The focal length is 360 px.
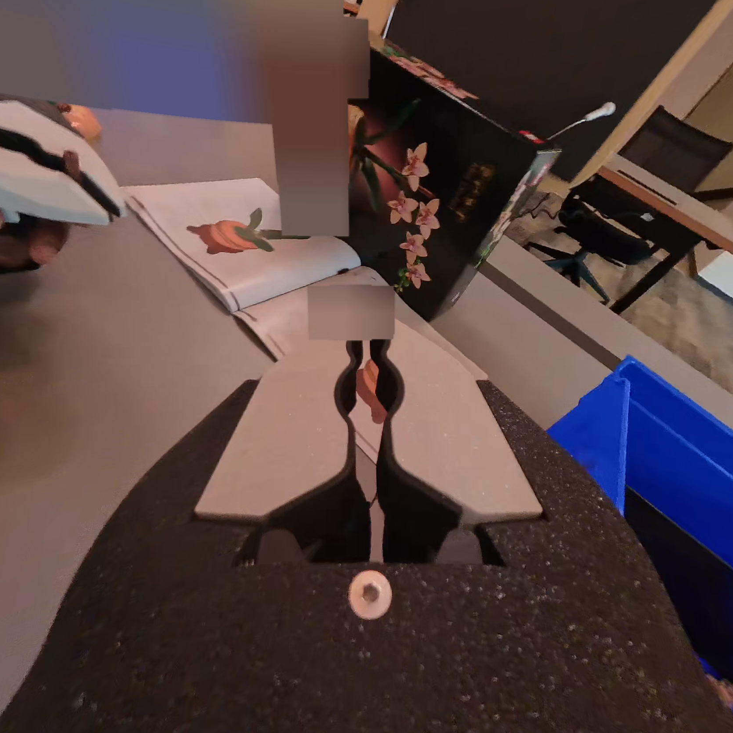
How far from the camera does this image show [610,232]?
1.767 metres

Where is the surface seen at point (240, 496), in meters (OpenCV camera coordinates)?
(-0.023, 0.024, 0.068)

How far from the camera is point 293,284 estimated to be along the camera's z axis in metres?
0.355

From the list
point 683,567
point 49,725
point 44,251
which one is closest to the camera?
point 49,725

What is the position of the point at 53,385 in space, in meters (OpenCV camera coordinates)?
(-0.192, 0.011, 0.224)

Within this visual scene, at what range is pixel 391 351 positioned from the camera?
0.346 ft

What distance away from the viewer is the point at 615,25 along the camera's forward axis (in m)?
0.298

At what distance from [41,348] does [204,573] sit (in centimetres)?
26.1

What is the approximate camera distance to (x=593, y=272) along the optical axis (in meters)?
2.583

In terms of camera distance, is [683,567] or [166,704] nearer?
[166,704]

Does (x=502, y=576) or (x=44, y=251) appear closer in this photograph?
(x=502, y=576)

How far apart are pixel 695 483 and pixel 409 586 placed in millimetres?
337

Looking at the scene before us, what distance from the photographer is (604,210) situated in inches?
64.39

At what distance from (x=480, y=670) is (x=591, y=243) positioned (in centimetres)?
235.5

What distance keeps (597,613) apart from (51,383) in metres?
0.287

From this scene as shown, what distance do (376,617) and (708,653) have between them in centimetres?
34.0

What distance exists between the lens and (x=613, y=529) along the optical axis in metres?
0.062

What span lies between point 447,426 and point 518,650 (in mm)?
42

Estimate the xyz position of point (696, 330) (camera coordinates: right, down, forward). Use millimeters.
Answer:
(2523, -290, 2646)

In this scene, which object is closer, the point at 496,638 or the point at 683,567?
the point at 496,638

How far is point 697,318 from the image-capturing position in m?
2.825

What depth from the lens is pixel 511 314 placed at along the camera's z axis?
18.81 inches

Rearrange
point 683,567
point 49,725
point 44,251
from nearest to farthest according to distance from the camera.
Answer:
1. point 49,725
2. point 44,251
3. point 683,567
